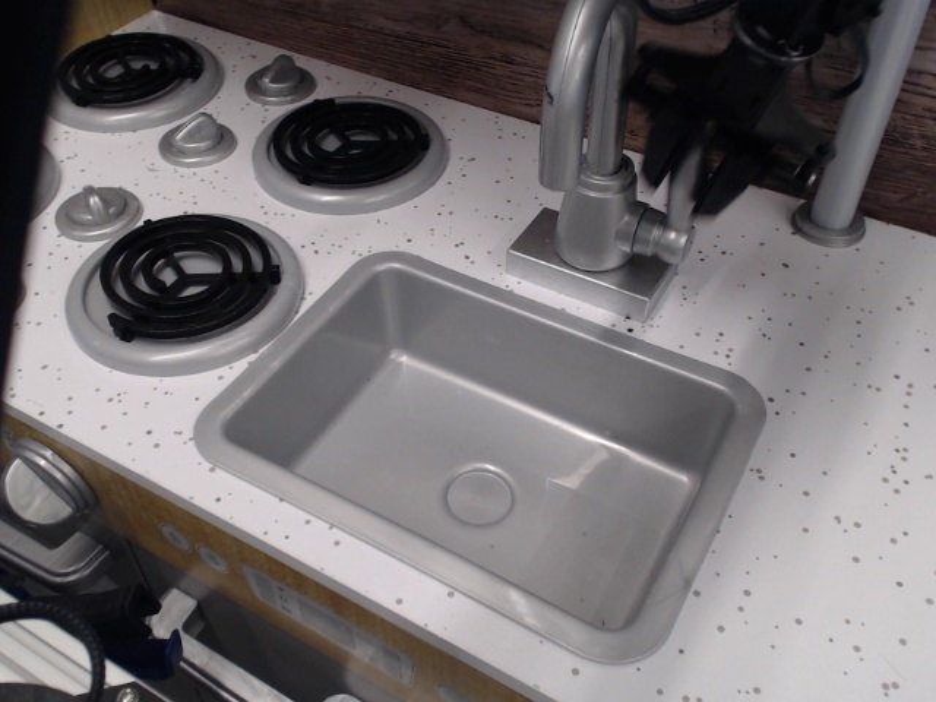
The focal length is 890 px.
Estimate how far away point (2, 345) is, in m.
0.145
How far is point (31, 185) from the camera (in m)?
0.134
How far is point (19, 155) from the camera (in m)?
0.130
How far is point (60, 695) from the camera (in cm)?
25.7
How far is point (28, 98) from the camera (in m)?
0.127
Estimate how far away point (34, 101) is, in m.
0.128
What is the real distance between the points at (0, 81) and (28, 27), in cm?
0.8
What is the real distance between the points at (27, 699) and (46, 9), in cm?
21.1
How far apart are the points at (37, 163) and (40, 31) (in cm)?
2.0
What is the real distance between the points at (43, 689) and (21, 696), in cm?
0.6
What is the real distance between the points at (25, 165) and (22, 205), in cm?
0.6
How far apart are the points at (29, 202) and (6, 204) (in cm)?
0.3
